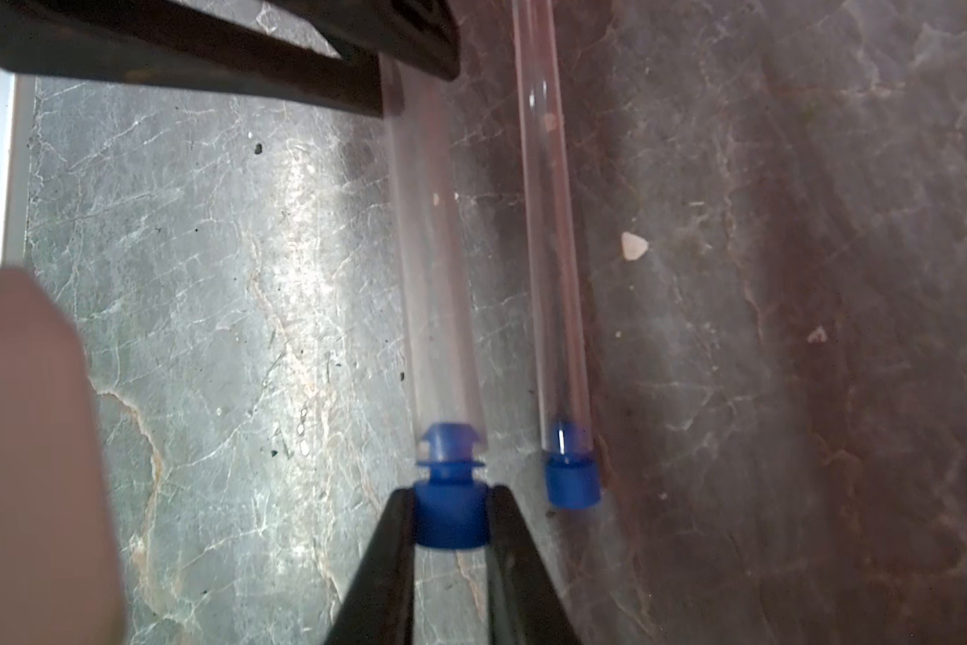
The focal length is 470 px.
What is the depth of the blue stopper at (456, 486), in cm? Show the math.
Actual span ~ 1.4 cm
Edge pixels: (413, 487), (486, 486)
Span in pixels = sqrt((486 - 413)**2 + (487 - 486)**2) = 73 px
Depth = focal length * actual span / span in pixels = 470 * 1.4 / 73 = 9.0 cm
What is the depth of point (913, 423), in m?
0.14
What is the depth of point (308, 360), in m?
0.17
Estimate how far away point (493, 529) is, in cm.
8.3
